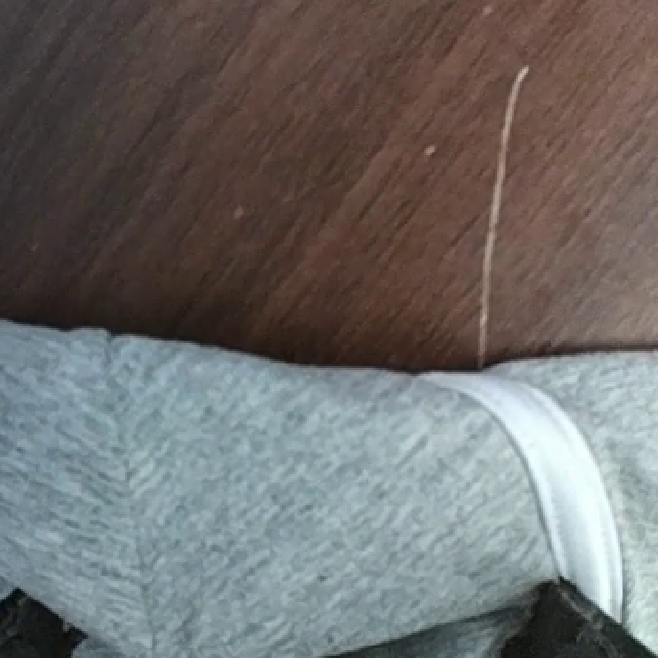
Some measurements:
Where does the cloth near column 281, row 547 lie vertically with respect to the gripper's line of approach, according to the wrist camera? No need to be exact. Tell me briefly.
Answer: Roughly 0.02 m up.
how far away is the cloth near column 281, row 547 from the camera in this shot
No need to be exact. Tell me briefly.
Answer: Looks like 0.08 m.
